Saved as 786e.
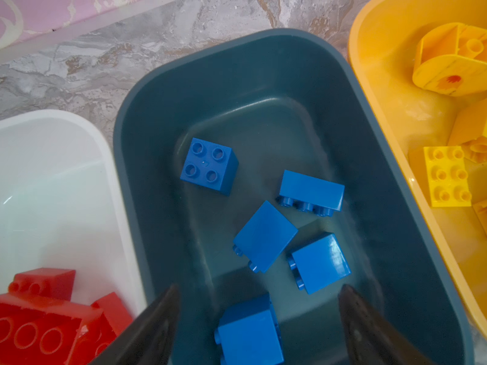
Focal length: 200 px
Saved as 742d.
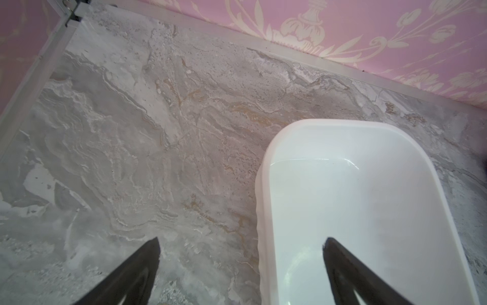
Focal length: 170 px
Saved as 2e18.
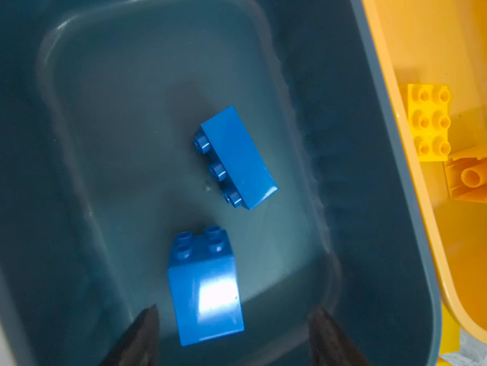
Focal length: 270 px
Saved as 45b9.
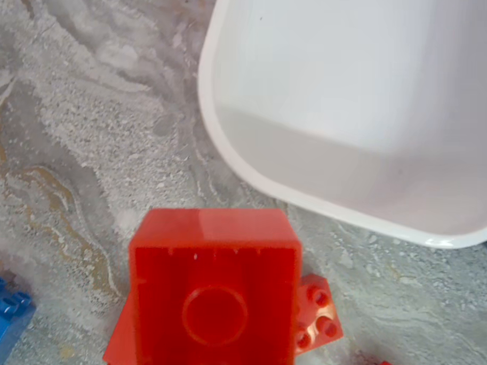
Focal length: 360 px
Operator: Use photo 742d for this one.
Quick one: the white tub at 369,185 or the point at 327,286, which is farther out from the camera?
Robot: The white tub at 369,185, I'd say.
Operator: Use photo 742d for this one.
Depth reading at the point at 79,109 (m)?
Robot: Estimated at 0.173 m.
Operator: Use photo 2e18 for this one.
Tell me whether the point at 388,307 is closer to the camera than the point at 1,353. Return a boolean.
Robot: false
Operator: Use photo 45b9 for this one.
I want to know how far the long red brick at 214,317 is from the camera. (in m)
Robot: Looks like 0.071 m.
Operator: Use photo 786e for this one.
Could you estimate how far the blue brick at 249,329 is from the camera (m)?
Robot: About 0.144 m from the camera.
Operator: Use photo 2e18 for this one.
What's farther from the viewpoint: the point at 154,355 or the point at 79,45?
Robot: The point at 79,45 is deeper.
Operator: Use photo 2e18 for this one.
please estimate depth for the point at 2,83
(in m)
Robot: The camera is 0.111 m from the point at 2,83.
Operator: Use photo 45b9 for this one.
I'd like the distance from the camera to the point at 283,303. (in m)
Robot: 0.075 m or so.
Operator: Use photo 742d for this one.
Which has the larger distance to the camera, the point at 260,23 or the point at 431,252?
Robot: The point at 260,23, I'd say.
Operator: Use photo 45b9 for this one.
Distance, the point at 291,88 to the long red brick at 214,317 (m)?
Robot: They're about 0.178 m apart.
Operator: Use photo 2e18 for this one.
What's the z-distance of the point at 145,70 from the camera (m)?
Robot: I'd say 0.151 m.
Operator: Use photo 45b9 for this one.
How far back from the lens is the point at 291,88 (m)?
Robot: It's 0.227 m away.
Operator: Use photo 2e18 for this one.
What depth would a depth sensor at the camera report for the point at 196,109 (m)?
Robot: I'd say 0.160 m.
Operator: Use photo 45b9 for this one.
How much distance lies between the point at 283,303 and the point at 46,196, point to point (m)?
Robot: Around 0.174 m, point to point.
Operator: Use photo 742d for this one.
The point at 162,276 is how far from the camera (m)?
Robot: That's 0.151 m.
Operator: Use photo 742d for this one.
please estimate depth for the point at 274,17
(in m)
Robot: It's about 0.233 m away.
